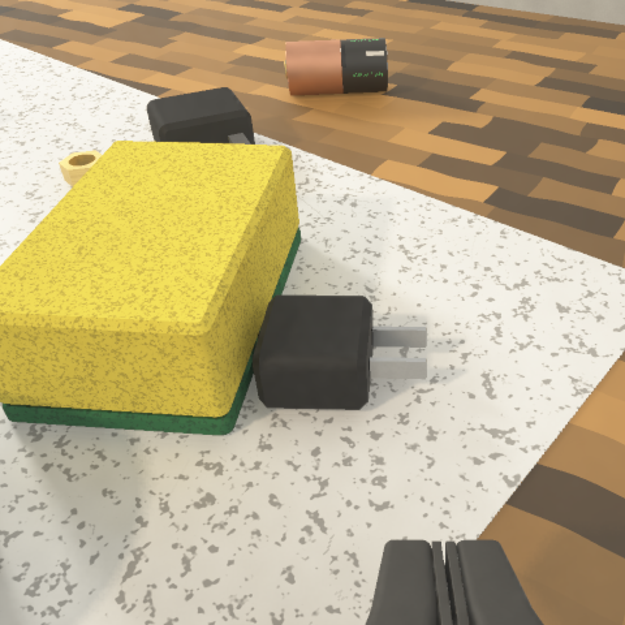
<question>How distant is the charger at pixel (201, 119) from the gripper fingertips?</question>
<answer>22.7 centimeters</answer>
<question>Give the sideways, vertical and forward/back distances from the fingertips to the battery at pixel (336, 67).</question>
<answer>left 3.2 centimeters, then up 10.2 centimeters, then forward 26.3 centimeters</answer>
<question>Question for the scene: gripper goes 5 centimeters ahead in its facing direction — is the charger at pixel (327, 353) still beyond it?</question>
<answer>yes</answer>
<question>Which is closer, the nut at pixel (77, 166) or the sponge, to the gripper fingertips?</question>
<answer>the sponge</answer>
